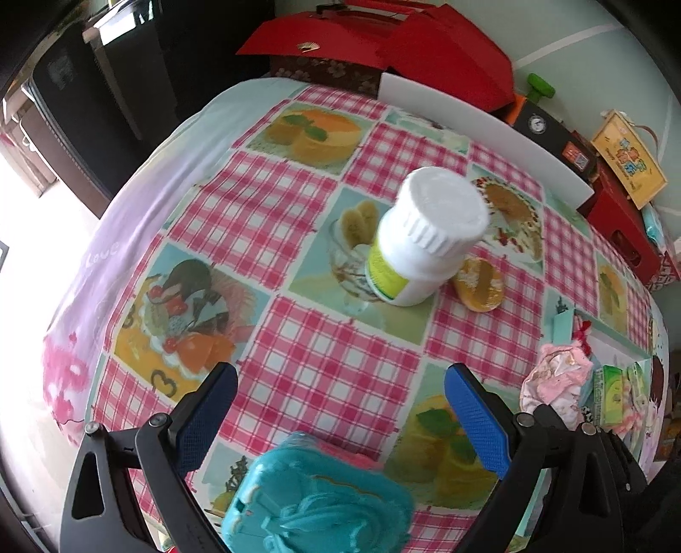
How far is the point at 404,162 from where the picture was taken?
0.254 meters

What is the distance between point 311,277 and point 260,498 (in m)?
0.159

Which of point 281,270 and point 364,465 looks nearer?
point 364,465

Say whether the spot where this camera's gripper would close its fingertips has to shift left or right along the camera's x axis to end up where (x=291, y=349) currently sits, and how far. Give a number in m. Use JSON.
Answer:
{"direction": "left", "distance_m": 0.035}

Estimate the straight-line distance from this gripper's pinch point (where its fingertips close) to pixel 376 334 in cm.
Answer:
7.0

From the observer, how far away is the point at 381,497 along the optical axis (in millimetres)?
87

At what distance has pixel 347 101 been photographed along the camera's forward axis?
11.19 inches

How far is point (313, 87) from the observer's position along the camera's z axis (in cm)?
29.5

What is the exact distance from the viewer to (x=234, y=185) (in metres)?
0.226

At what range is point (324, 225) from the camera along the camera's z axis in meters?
0.221

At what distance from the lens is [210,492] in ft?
0.462

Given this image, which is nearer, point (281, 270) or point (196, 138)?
point (281, 270)

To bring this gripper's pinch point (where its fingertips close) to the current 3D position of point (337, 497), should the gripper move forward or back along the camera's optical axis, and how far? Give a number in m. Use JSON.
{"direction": "back", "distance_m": 0.046}

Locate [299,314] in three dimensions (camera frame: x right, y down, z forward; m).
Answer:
(-0.031, 0.017, 0.195)

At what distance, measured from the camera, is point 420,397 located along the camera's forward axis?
0.179 m

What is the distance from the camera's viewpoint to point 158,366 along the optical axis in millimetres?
166

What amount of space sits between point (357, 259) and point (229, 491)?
0.717ft

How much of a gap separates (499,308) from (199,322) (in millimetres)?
258

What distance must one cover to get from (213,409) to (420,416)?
15.0 centimetres

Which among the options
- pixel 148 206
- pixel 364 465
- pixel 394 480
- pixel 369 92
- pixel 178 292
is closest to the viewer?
pixel 364 465

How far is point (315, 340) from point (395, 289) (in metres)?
0.069

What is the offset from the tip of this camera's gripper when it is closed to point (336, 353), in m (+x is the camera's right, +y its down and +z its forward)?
(-0.002, 0.010, 0.057)

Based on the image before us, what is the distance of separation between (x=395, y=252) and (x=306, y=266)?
0.087 meters

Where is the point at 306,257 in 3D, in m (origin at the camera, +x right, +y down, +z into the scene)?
(-0.027, -0.028, 0.210)

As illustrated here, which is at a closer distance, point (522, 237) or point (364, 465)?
point (364, 465)

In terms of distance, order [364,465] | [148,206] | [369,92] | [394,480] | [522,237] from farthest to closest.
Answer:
[369,92], [522,237], [148,206], [394,480], [364,465]

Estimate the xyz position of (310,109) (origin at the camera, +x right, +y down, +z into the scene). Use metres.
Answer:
(-0.036, -0.233, 0.273)
